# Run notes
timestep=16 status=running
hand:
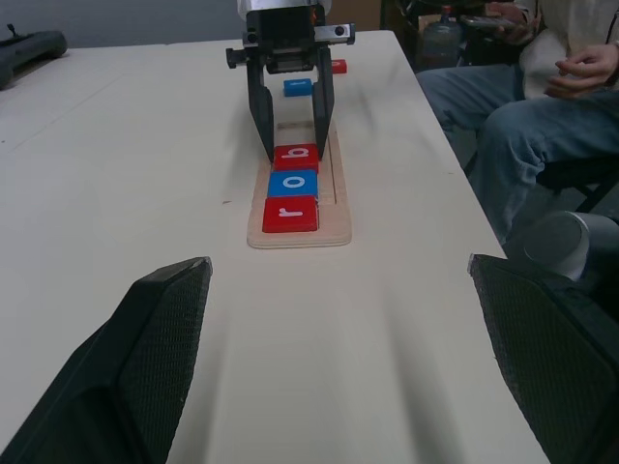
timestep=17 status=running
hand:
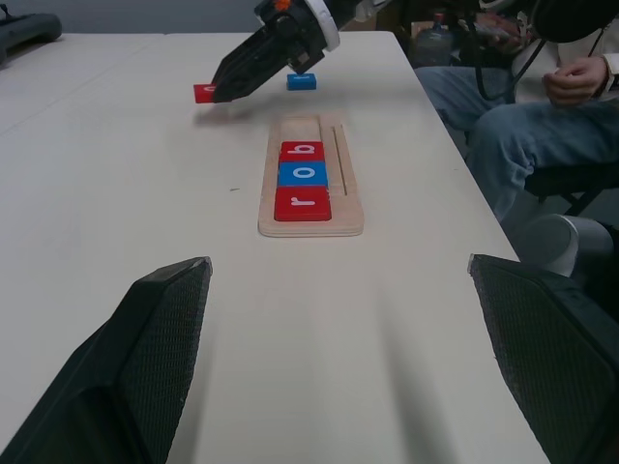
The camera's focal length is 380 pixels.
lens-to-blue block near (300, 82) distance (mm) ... 411
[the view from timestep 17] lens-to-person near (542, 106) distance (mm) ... 877
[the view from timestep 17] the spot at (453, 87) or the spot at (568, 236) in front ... spot at (568, 236)
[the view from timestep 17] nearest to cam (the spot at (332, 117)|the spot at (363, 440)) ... spot at (363, 440)
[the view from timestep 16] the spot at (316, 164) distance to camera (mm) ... 277
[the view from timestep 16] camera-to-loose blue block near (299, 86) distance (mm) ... 414
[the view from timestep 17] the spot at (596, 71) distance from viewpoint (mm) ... 784
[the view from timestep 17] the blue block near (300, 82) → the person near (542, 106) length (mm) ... 736
